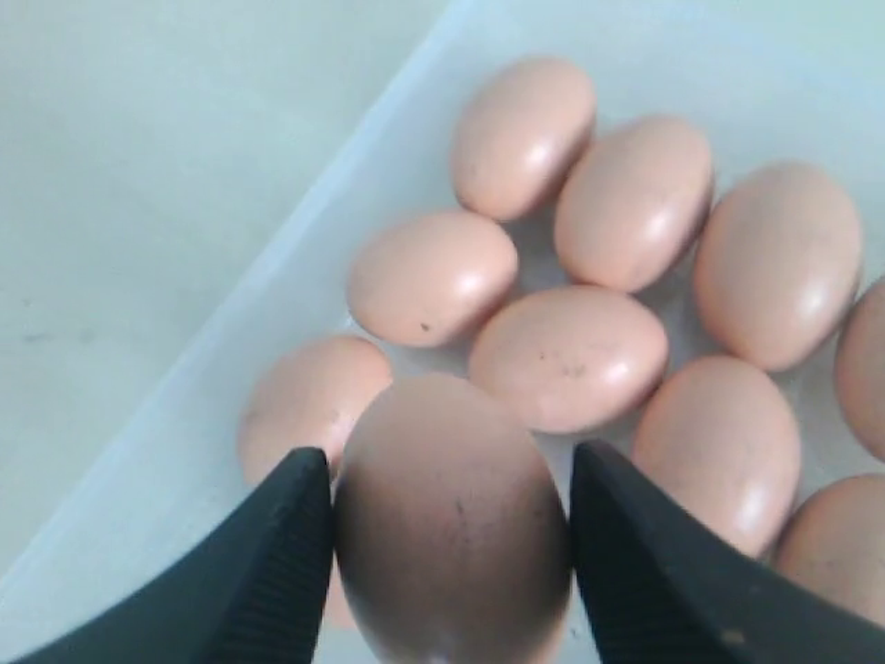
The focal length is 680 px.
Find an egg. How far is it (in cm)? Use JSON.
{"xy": [452, 529], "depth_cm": 9.6}
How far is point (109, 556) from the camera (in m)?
0.252
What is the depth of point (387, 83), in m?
0.277
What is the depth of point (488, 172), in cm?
20.4
